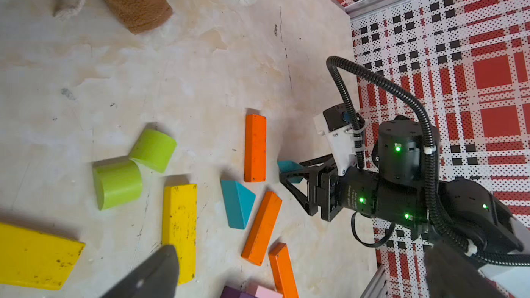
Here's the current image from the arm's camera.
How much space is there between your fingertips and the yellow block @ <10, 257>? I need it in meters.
0.199 metres.
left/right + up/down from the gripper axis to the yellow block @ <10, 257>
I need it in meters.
0.184 metres left, then 0.061 metres down.
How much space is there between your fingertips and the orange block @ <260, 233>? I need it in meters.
0.277 metres.
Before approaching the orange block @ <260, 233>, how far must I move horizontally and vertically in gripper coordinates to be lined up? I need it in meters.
0.054 metres left, then 0.205 metres down.
